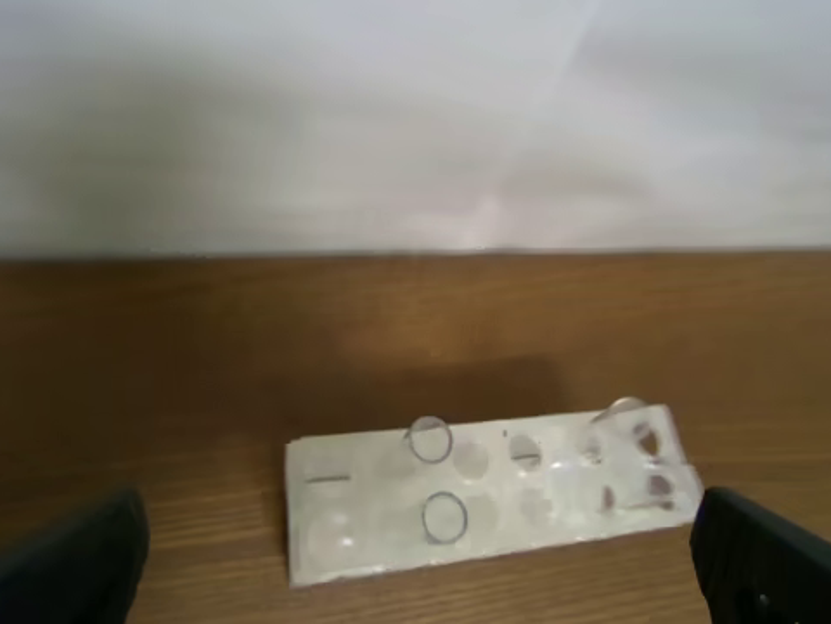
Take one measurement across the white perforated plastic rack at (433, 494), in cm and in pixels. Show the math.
Physical span ≈ 5.2 cm
Edge pixels: (479, 423), (499, 553)
Apparent span = √((499 - 479)² + (553 - 423)²) = 132 px
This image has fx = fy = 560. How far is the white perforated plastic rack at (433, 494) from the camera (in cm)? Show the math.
Depth = focal length × physical span / apparent span = 560 × 5.2 / 132 = 22.1 cm
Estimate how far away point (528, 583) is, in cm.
30.1
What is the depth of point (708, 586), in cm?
8.9
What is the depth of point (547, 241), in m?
0.393
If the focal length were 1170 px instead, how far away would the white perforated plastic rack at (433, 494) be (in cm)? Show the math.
Depth = focal length × physical span / apparent span = 1170 × 5.2 / 132 = 46.1 cm
